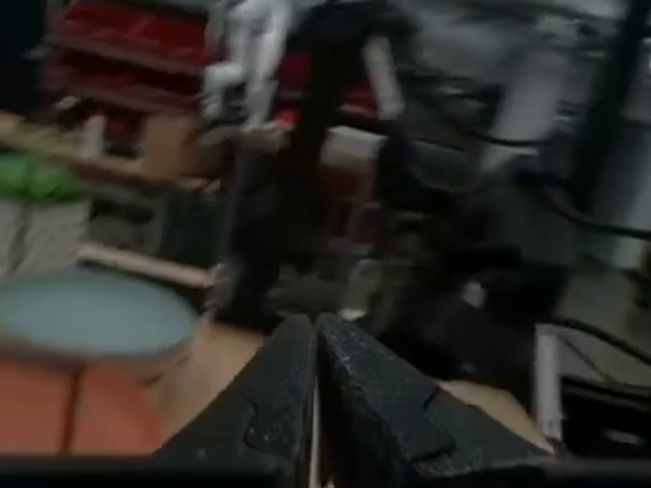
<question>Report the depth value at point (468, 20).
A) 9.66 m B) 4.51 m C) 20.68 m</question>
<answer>B</answer>
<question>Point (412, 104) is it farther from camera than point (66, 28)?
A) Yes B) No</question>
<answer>B</answer>
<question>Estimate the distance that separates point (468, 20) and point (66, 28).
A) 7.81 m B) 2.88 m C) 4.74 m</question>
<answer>B</answer>
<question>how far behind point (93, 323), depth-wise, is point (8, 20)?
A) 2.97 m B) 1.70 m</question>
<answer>A</answer>
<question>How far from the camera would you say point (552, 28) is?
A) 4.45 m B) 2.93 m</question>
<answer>A</answer>
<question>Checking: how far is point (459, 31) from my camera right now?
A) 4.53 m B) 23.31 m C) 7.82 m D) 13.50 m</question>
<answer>A</answer>
